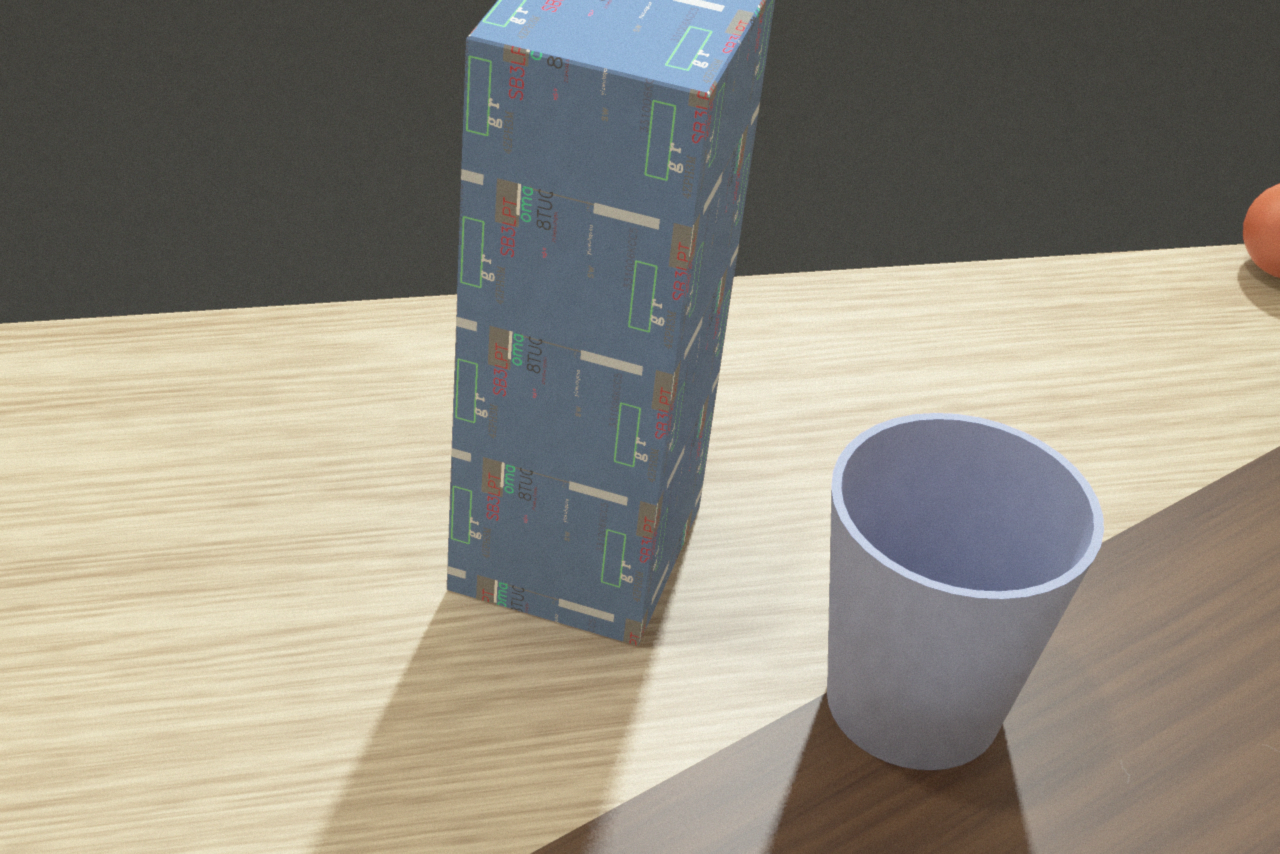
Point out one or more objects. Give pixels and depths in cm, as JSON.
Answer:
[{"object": "cup", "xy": [955, 528], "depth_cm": 64.1}]

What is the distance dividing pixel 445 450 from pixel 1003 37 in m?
2.241

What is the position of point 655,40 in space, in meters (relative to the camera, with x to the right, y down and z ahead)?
(0.004, -0.107, 0.539)

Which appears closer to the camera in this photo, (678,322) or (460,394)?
(678,322)

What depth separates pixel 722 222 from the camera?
0.595m

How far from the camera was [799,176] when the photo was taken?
247.6cm

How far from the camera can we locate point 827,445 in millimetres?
747

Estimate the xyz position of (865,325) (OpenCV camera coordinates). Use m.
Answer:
(0.094, -0.042, 0.809)

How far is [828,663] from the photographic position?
0.635m

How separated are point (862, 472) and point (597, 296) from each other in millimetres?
107

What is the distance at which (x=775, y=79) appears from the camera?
2.658 meters

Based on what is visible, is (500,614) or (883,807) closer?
(883,807)

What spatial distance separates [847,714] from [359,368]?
24.7 cm

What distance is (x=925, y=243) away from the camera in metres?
2.385

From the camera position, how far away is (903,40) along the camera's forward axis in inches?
109.24

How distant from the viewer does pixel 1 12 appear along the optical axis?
2610 millimetres

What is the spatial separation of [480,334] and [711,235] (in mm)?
77
